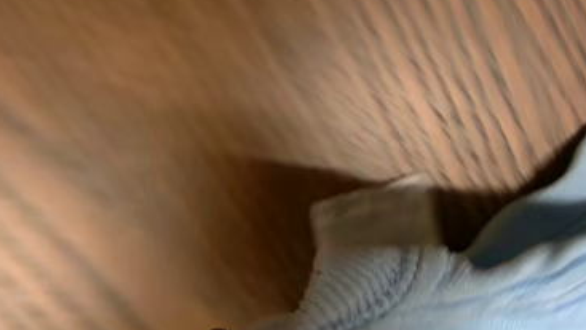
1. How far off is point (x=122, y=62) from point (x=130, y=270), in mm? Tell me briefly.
Between point (x=130, y=270) and point (x=122, y=62), the distance is 46 mm.
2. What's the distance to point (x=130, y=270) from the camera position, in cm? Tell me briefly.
Point (x=130, y=270) sits 11.4 cm from the camera.
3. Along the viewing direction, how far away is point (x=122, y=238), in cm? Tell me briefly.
From the lens, point (x=122, y=238) is about 11.2 cm away.
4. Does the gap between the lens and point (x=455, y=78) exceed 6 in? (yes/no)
no
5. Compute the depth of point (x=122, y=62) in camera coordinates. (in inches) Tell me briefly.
From the lens, point (x=122, y=62) is about 4.0 in away.
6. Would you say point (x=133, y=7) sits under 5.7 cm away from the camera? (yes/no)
no
